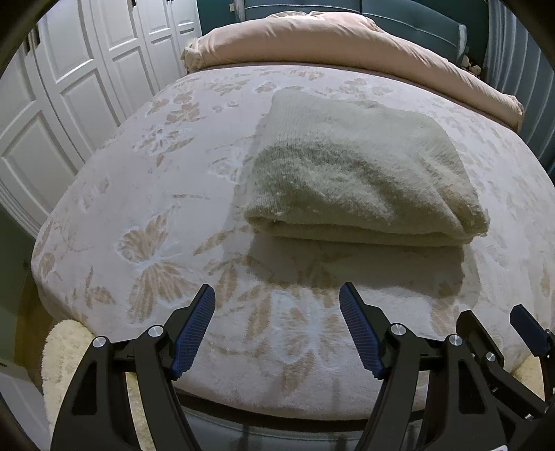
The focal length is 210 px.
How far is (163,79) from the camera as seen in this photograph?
1102 millimetres

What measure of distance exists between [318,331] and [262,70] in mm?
711

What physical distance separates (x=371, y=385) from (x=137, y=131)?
0.559 metres

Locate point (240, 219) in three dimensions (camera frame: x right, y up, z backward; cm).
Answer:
(-3.8, 1.3, -21.4)

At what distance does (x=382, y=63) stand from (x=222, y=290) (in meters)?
0.872

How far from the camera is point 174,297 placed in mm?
170

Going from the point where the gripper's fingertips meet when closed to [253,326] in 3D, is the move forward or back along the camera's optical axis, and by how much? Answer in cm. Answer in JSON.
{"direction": "forward", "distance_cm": 2.6}

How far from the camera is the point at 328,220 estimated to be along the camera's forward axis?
0.160m

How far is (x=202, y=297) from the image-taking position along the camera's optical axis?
0.097 m

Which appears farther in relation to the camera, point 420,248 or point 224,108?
point 224,108

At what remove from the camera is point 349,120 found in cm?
20.2

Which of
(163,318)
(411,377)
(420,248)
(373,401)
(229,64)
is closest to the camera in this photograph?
(411,377)

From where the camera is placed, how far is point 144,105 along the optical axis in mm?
453

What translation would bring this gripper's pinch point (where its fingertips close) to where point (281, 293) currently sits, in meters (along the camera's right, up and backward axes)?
(0.002, -0.015, -0.040)

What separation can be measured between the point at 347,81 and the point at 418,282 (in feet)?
1.827

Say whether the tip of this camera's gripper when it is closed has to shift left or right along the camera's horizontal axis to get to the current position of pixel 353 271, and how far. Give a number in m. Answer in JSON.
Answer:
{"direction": "right", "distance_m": 0.066}

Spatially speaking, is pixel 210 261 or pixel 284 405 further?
pixel 210 261

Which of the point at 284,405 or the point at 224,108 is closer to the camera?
the point at 284,405

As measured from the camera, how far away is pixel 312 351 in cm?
14.5

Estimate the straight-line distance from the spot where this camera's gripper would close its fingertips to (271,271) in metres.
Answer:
0.051

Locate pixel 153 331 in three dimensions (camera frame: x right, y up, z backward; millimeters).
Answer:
(-49, -39, -67)

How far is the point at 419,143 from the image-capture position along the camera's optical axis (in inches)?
7.31

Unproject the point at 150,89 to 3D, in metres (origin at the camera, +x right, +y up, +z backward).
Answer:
(-0.881, 0.977, -1.027)

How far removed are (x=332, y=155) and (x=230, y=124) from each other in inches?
9.56

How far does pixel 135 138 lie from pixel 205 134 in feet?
0.567

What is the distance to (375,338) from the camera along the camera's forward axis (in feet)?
0.227

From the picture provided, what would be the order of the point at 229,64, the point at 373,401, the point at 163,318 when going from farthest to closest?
the point at 229,64 → the point at 163,318 → the point at 373,401
